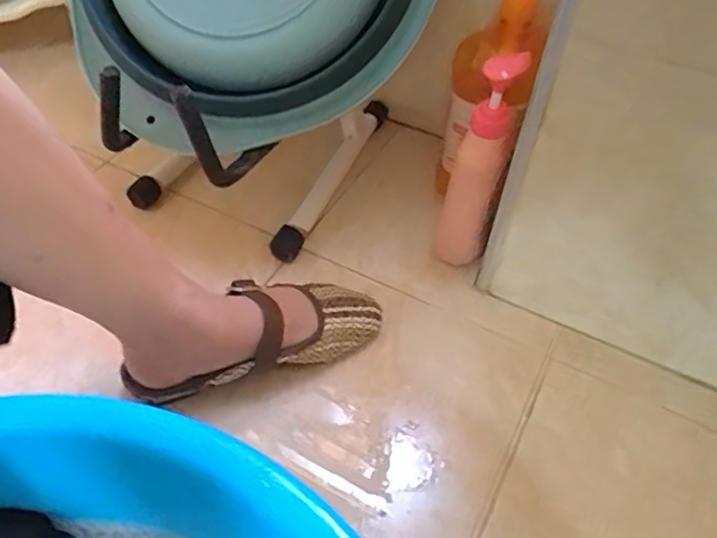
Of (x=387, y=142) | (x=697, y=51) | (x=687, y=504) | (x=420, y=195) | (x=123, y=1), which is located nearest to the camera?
(x=697, y=51)

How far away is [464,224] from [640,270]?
0.584 ft

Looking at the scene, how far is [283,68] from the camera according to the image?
0.565 metres

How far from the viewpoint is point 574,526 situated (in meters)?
0.455

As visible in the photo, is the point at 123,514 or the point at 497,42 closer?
the point at 123,514

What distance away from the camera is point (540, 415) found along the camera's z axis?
518 millimetres

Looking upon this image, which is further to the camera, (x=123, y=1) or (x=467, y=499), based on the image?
(x=123, y=1)

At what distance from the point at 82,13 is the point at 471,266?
47.5 cm

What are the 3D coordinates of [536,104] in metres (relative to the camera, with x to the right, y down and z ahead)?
(0.143, -0.132, 0.452)

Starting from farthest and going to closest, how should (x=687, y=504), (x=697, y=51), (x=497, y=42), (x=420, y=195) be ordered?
(x=420, y=195) > (x=497, y=42) > (x=687, y=504) > (x=697, y=51)

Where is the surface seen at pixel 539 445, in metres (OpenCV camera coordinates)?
(0.160, 0.156, 0.500)

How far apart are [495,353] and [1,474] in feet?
1.362

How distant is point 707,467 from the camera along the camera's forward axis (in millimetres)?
490

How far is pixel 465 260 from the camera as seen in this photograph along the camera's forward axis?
627 mm

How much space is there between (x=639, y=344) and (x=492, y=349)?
0.458ft

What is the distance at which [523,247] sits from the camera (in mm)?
539

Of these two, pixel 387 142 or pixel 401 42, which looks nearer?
pixel 401 42

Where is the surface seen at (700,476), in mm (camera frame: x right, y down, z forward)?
(293, 178, 483)

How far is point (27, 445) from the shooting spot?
0.327m

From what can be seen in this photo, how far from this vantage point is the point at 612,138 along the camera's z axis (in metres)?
0.444

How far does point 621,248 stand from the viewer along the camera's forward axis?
1.605 feet

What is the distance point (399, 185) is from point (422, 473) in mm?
369

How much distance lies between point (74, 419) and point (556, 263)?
418mm
